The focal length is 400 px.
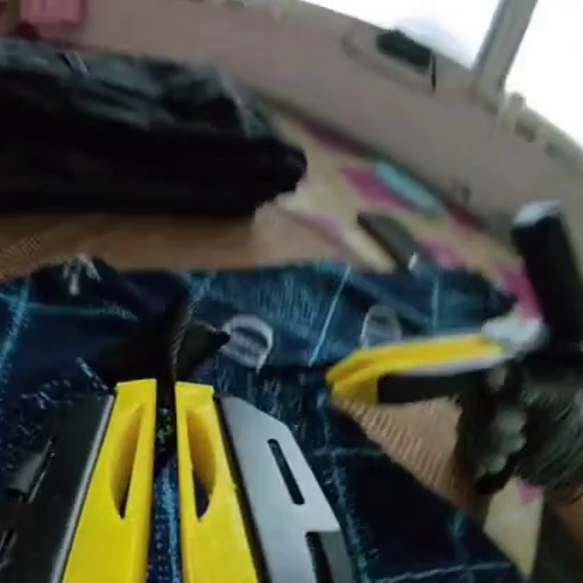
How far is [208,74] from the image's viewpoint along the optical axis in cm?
67.2

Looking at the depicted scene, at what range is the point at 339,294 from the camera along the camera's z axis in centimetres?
55.5

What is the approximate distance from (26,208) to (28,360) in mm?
273

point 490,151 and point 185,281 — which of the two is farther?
point 490,151

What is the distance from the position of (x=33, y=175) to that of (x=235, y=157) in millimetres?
272

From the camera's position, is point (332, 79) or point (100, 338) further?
point (332, 79)

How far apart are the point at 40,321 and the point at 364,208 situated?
0.758 meters

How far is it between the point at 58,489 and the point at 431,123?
1475 millimetres

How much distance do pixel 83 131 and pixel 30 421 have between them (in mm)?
354

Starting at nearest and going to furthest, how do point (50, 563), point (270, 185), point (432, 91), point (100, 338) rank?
point (50, 563), point (100, 338), point (270, 185), point (432, 91)

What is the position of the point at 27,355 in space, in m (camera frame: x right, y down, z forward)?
(-0.224, 0.048, 0.285)

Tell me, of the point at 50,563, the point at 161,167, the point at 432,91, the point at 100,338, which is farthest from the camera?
the point at 432,91

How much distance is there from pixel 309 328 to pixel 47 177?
37.5 cm

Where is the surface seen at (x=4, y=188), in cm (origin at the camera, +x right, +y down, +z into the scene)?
(-34.5, -15.0, 41.0)

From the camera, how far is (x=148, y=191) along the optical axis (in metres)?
0.515

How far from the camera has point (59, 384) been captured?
0.276 meters

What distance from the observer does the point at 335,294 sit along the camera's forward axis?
550 mm

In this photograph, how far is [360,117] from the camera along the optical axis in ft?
4.506

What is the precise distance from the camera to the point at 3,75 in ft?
1.148

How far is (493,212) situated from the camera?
131.8cm

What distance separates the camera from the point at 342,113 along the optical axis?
1.390 meters

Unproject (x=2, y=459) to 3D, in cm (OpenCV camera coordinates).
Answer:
(-20.7, 11.8, 21.6)
